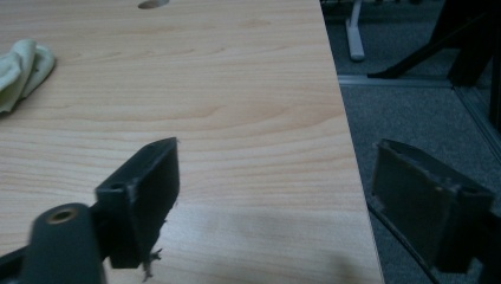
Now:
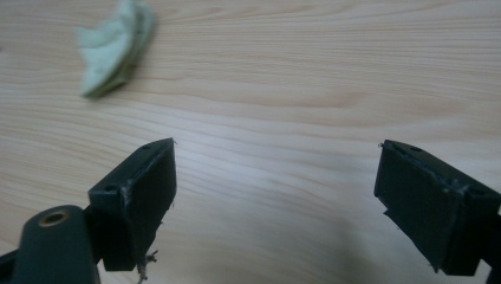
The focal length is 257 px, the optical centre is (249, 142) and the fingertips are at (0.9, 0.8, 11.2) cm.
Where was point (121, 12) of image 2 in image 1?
[14, 51]
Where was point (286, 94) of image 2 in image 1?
[160, 111]
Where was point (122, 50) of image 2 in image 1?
[8, 81]
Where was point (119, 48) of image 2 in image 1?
[6, 80]
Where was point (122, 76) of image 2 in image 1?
[8, 106]
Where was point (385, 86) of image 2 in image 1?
[238, 101]
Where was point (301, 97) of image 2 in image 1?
[172, 112]
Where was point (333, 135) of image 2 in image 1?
[193, 137]
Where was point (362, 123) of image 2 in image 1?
[217, 127]
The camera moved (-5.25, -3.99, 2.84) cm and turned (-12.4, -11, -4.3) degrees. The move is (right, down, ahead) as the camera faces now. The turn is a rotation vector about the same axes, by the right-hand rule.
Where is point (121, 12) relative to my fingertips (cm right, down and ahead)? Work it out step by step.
Same point in image 1: (14, 51)
Lens distortion: small
Corrected for the turn = (14, 51) rotated by (12.4, 11, 4.3) degrees = (82, -15)
Disparity in x = 82 - 121 = -39 px
Pixels from centre = 82 - 249 = -167 px
Depth = (focal length × move right - pixels from centre × move ahead) / disparity = (257 × (-5.25) - (-167) × 2.84) / (-39) = (-1349.25 - (-474.28)) / (-39) = -874.97 / (-39) = 22.4 cm
Right of the camera ≈ -11.2 cm
Down from the camera ≈ -11.4 cm
From the fingertips = (right, down, depth) - fingertips = (-11.2, -11.4, 22.4) - (0.9, 0.8, 11.2) = (-12.1, -12.2, 11.2) cm
Would closing now pinch that exact spot? no
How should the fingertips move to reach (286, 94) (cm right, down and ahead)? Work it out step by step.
Same point in image 1: (160, 111)
Lens distortion: small
Corrected for the turn = (160, 111) rotated by (12.4, 11, 4.3) degrees = (214, 50)
Disparity in x = 214 - 286 = -72 px
Pixels from centre = 214 - 249 = -35 px
Depth = (focal length × move right - pixels from centre × move ahead) / disparity = (257 × (-5.25) - (-35) × 2.84) / (-72) = (-1349.25 - (-99.4)) / (-72) = -1249.85 / (-72) = 17.4 cm
Right of the camera = (x - centre x) × depth / focal length = (286 - 249) × 17.4 / 257 = 2.5 cm
Down from the camera = (y - centre y) × depth / focal length = (94 - 142) × 17.4 / 257 = -3.2 cm
From the fingertips = (right, down, depth) - fingertips = (2.5, -3.2, 17.4) - (0.9, 0.8, 11.2) = (1.6, -4.0, 6.2) cm
Would closing now pinch that exact spot? no
